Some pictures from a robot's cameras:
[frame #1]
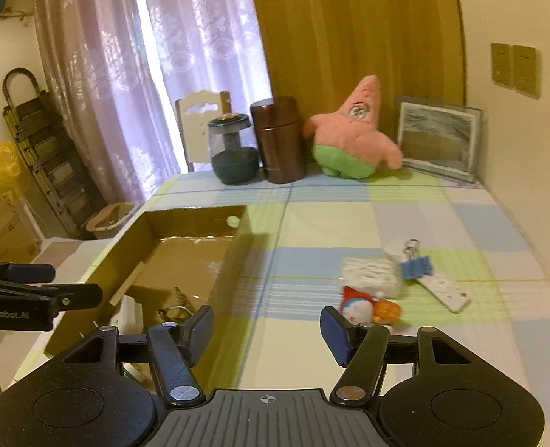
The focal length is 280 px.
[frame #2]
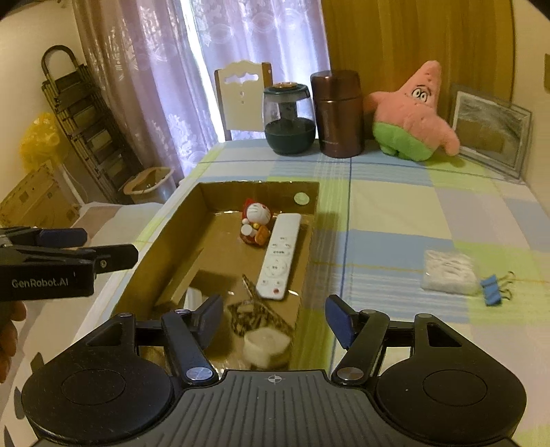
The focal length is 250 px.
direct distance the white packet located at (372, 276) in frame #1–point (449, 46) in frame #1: 60.4 cm
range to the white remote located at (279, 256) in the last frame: 35.1 cm
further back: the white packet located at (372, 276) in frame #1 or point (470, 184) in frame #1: point (470, 184) in frame #1
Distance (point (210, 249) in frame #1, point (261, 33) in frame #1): 51.8 cm
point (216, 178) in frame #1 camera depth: 74.9 cm
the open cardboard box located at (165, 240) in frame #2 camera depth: 35.5 cm
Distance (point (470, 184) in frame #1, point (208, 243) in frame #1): 58.0 cm
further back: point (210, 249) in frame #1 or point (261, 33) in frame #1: point (261, 33) in frame #1
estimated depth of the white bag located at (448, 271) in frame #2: 26.9 cm
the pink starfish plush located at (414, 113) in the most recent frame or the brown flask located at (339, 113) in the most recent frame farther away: the brown flask
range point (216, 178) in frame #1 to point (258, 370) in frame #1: 56.2 cm
